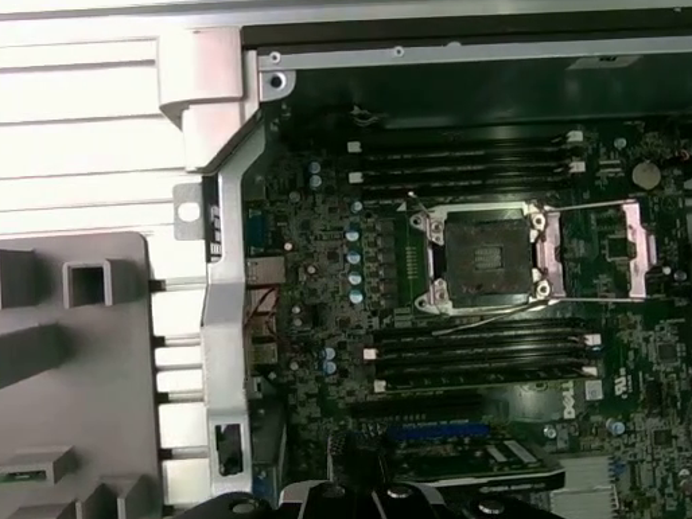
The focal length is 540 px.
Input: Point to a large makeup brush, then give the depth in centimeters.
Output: There isn't a large makeup brush in this view.
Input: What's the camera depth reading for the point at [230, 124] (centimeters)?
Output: 21.1 centimeters.
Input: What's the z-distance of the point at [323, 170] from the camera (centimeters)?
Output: 36.0 centimeters.
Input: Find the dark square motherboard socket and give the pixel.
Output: [483, 261]
